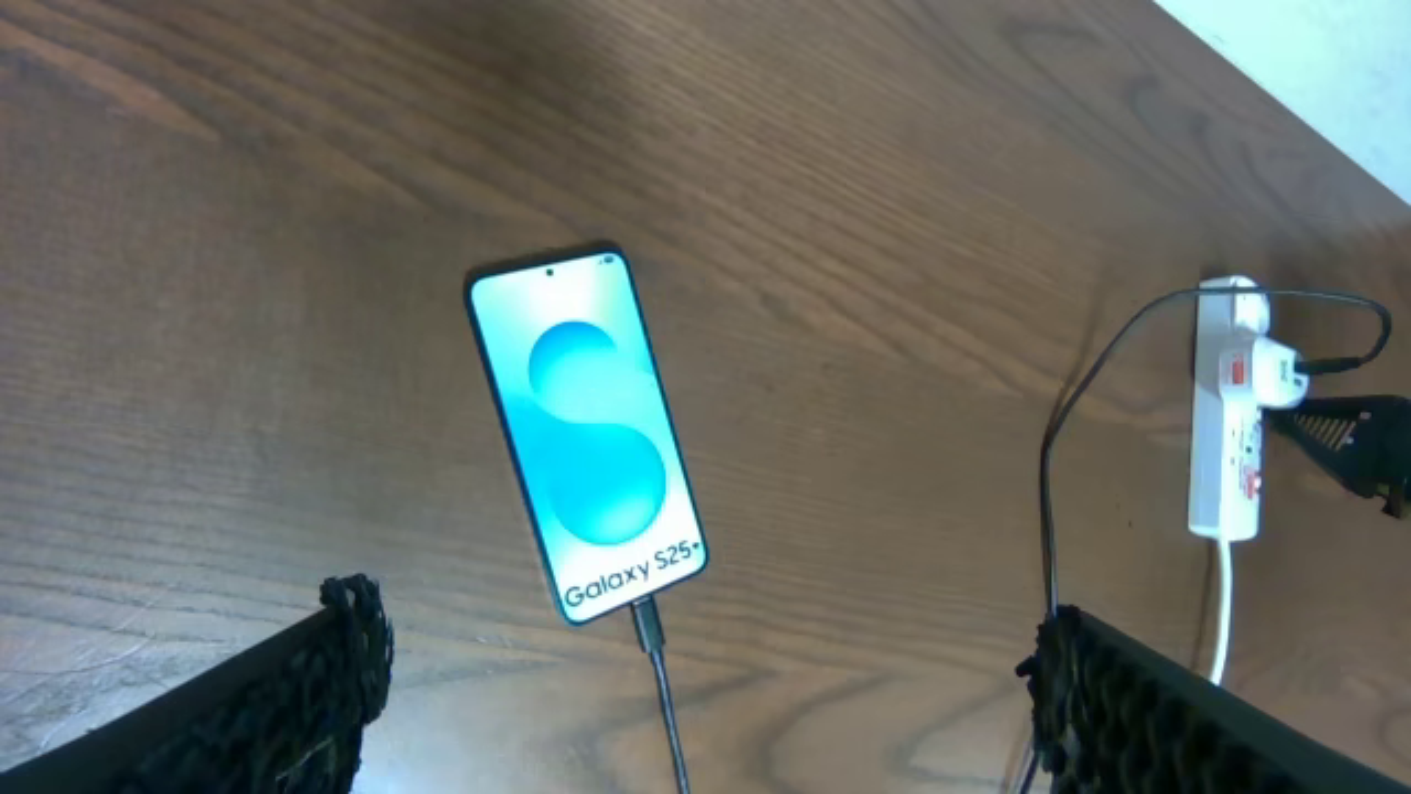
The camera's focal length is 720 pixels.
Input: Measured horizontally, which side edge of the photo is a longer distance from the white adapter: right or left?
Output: Left
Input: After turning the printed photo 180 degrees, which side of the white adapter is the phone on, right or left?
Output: Right
